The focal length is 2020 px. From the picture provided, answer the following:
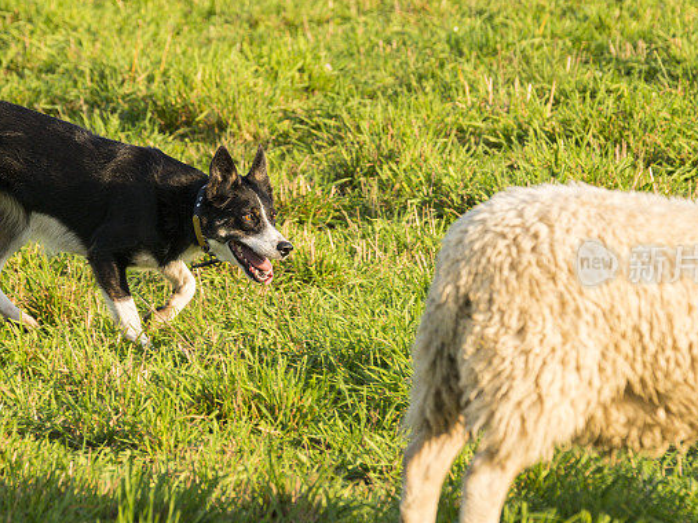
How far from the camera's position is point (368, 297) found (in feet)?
29.3

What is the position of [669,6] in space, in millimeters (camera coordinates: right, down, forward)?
(2255, -1795, 14208)

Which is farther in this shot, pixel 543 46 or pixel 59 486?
pixel 543 46

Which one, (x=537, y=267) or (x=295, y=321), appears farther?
(x=295, y=321)

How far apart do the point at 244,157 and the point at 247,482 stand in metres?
5.89

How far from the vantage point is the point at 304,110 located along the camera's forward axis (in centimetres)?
1279

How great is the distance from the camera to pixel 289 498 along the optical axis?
6139 millimetres

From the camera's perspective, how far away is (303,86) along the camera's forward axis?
1313 centimetres

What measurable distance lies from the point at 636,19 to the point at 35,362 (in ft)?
23.0

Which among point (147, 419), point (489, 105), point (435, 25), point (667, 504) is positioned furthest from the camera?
point (435, 25)

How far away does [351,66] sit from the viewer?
13681 millimetres

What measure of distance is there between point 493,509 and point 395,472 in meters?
1.59

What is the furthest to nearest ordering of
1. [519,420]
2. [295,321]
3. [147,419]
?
[295,321] > [147,419] > [519,420]

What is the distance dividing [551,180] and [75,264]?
2.49 metres

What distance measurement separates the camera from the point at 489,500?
5.13 meters

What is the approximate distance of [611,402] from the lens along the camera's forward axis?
5268 mm

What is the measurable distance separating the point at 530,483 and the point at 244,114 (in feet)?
21.3

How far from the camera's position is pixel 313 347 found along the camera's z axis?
828cm

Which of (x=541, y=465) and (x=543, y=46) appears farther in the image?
(x=543, y=46)

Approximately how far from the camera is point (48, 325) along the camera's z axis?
29.9ft

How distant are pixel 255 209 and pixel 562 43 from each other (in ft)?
15.5

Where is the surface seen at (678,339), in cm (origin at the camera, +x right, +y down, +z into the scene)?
(83, 20, 512)

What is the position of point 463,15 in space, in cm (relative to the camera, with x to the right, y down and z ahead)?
(85, -182, 1495)
